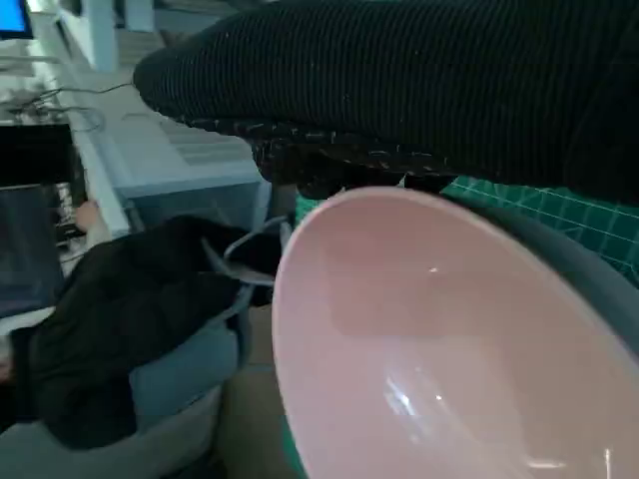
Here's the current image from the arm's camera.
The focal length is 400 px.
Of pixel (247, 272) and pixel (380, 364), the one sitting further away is pixel (247, 272).
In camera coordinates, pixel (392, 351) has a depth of 15.3 cm.
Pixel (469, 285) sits 12.6 cm from the camera.
